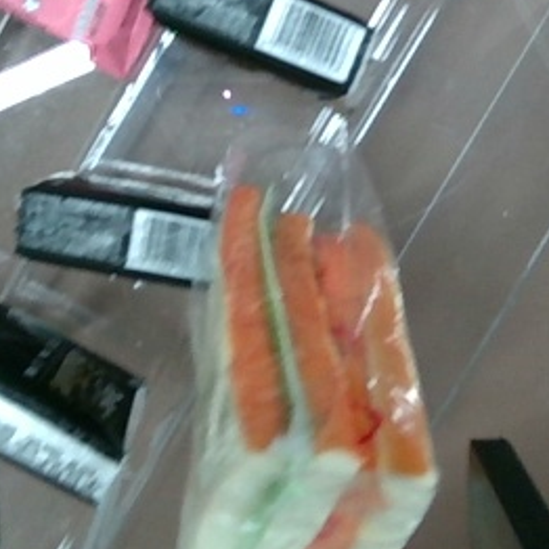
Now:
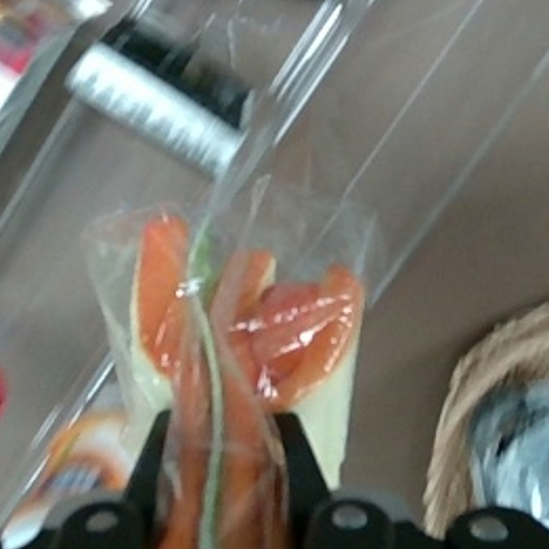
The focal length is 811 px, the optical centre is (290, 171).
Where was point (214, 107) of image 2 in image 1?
[91, 421]
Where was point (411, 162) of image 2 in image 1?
hidden
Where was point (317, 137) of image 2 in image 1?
hidden
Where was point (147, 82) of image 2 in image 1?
[6, 399]
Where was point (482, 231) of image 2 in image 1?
[436, 496]
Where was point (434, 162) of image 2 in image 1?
hidden
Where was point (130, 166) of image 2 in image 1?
hidden
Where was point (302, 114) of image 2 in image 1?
hidden
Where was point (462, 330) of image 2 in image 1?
out of view
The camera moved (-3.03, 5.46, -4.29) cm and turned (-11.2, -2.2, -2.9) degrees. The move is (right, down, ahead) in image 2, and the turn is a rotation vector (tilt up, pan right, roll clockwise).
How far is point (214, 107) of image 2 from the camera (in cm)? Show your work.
Match in image 1: (91, 421)
Lens distortion: small
Corrected for the turn = (91, 421) rotated by (11.2, 2.2, 2.9) degrees = (123, 245)
Parallax in y = 245 − 107 = 138 px
Pixels from centre = 245 − 171 = 74 px
Depth = (focal length × move down − pixels from centre × move ahead) ÷ parallax = (811 × 5.46 − 74 × (-4.29)) ÷ 138 = (4428.06 − (-317.46)) ÷ 138 = 4745.52 ÷ 138 = 34.4 cm
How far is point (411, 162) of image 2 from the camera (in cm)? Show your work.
Match in image 1: hidden, so can't triangulate
Depth ≈ 48.2 cm
